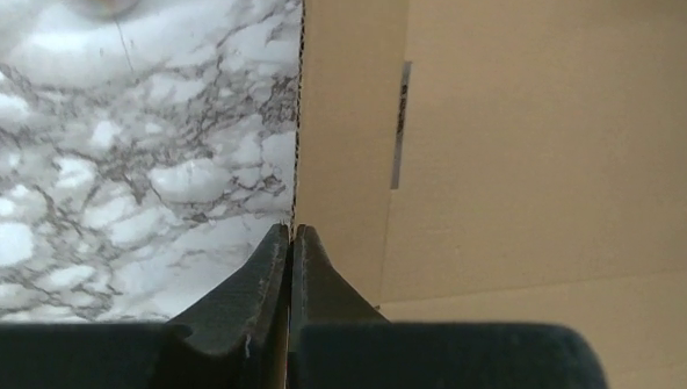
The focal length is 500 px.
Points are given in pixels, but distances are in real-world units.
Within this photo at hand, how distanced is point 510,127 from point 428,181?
5.6 centimetres

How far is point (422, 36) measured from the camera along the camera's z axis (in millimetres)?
243

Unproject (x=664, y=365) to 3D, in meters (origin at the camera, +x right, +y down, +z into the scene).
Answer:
(0.204, 0.108, 0.333)

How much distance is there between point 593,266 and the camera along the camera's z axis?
1.008 ft

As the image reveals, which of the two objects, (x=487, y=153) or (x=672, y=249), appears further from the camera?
(x=672, y=249)

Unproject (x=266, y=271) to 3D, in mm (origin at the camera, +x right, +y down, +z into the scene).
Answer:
(-16, 16, 104)

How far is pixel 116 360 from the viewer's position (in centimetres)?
3.2

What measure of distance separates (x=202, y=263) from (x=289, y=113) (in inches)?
3.61

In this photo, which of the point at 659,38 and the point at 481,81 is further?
the point at 659,38

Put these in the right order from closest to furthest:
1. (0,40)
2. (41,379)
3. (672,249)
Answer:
(41,379)
(0,40)
(672,249)

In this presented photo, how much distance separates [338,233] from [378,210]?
24mm

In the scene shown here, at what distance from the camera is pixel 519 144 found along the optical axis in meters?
0.28

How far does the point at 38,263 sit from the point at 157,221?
0.06 metres

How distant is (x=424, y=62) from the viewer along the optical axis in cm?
24.6

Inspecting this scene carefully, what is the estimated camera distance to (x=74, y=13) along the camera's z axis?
24.0 cm

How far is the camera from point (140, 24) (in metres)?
0.25

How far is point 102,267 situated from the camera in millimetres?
245

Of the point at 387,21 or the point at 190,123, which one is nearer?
the point at 387,21

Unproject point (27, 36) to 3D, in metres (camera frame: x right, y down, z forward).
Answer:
(-0.155, -0.077, 0.234)

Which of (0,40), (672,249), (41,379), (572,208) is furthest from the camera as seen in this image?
(672,249)

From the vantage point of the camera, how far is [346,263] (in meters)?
0.25

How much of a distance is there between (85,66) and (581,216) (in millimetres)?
284
